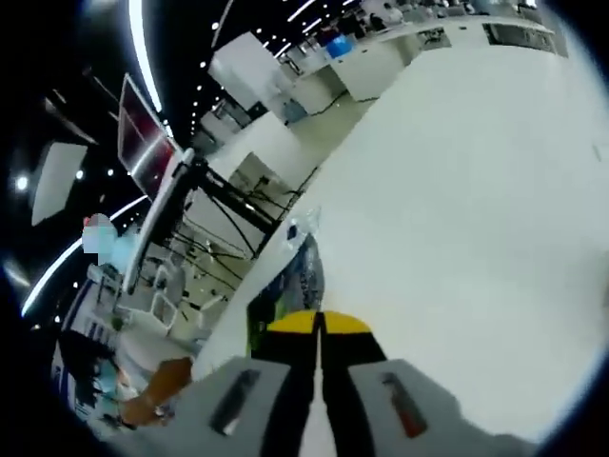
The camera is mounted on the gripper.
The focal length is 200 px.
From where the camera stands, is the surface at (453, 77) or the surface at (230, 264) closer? The surface at (453, 77).
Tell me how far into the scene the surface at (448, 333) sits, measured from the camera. About 0.3 ft.
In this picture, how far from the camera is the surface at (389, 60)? About 5.3 ft.
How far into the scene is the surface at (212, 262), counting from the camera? About 8.1 ft.
